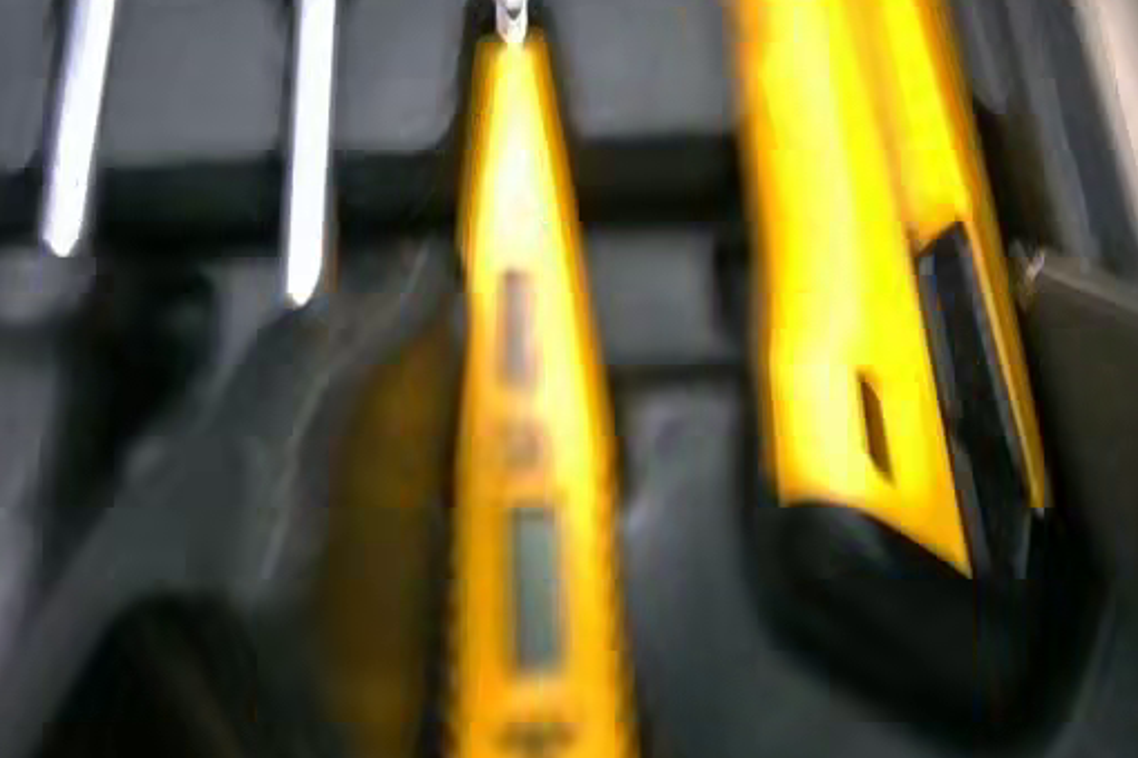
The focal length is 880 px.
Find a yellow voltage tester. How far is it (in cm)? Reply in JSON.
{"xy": [906, 497], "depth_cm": 8.7}
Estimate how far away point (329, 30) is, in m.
0.109
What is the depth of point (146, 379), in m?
0.098
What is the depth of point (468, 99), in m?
0.104
